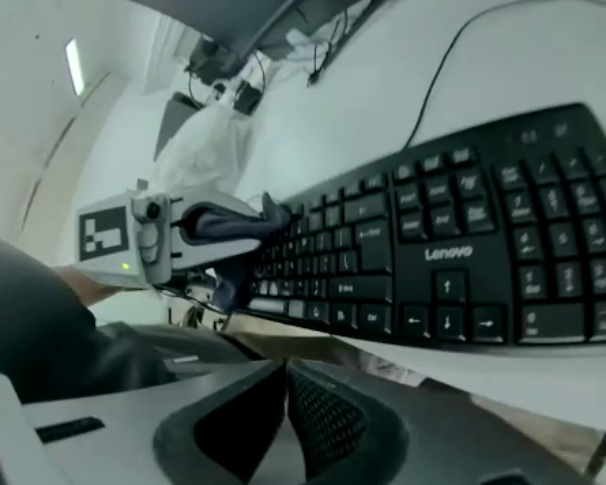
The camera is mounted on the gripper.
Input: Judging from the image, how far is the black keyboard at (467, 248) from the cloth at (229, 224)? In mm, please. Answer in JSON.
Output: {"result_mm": 197}
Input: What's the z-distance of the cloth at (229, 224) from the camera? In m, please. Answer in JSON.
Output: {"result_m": 0.202}
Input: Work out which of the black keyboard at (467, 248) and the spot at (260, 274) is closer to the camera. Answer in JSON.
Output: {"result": "black keyboard at (467, 248)"}
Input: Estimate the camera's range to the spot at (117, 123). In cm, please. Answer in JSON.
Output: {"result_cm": 284.1}
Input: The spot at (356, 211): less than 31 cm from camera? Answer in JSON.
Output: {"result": true}
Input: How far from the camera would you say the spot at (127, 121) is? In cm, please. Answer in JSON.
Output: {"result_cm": 294.8}
